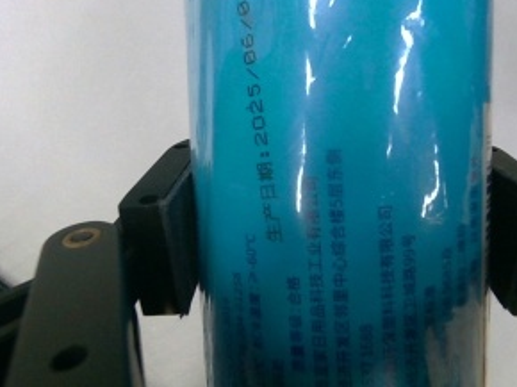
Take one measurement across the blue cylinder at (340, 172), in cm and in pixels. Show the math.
Actual size ≈ 5.6 cm
Endpoints: (193, 172), (485, 172)
Size in the image = 485 − 193 = 292 px
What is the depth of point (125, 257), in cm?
7.2
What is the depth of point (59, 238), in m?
0.073
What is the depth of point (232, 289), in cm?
7.1
